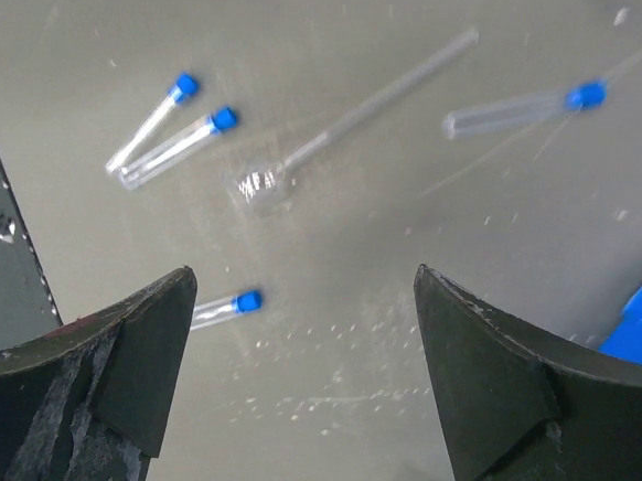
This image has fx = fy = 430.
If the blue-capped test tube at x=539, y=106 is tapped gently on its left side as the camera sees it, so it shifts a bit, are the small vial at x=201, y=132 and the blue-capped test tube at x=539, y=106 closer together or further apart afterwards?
Further apart
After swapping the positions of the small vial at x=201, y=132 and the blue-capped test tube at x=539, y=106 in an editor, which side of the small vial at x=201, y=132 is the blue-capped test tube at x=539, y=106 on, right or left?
Left
